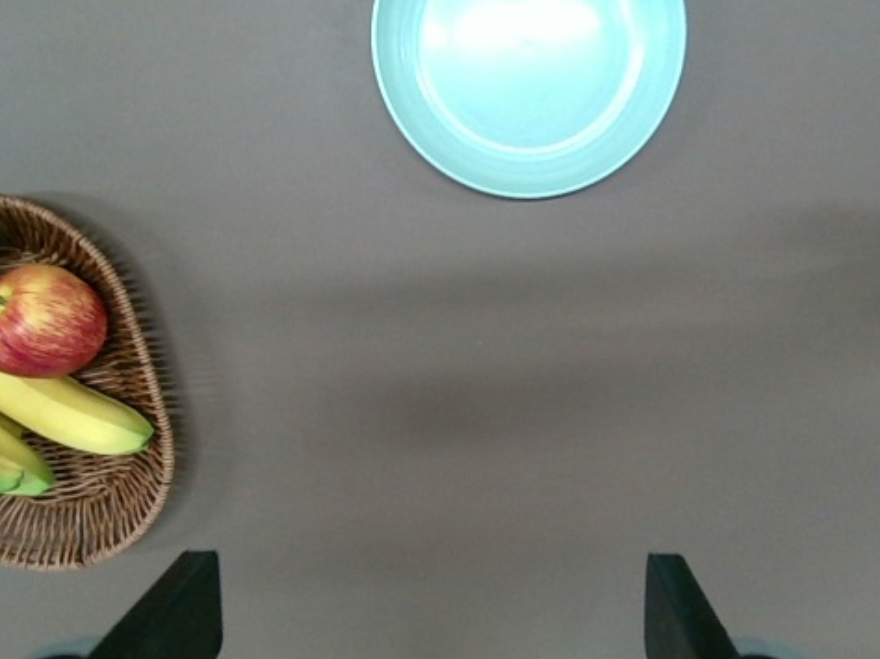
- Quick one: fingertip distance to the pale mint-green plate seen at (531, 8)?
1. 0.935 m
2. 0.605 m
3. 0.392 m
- 3. 0.392 m
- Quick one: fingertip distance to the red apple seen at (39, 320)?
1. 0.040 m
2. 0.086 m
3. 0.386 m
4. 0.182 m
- 3. 0.386 m
